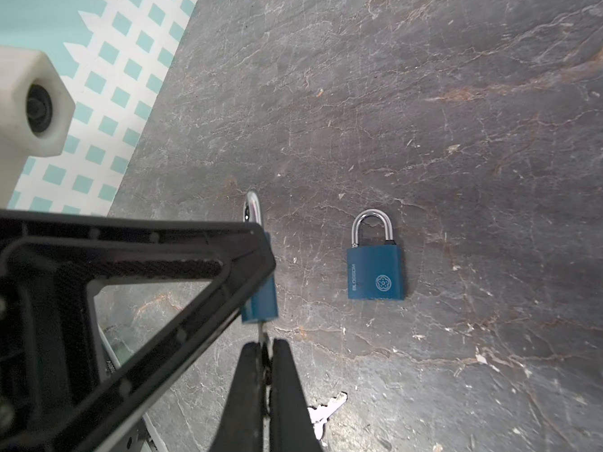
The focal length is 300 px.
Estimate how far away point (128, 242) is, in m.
0.084
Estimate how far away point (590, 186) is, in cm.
16.6
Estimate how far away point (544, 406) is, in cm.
15.3
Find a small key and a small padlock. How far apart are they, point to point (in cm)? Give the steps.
Small key: at (332, 407), depth ~ 21.5 cm
Small padlock: at (374, 261), depth ~ 21.4 cm
Gap in the image plane ~ 10.2 cm
Depth gap = 21.5 - 21.4 = 0.1 cm
Distance = sqrt(gap in the image plane**2 + depth gap**2) = sqrt(10.2**2 + 0.1**2) = 10.2 cm
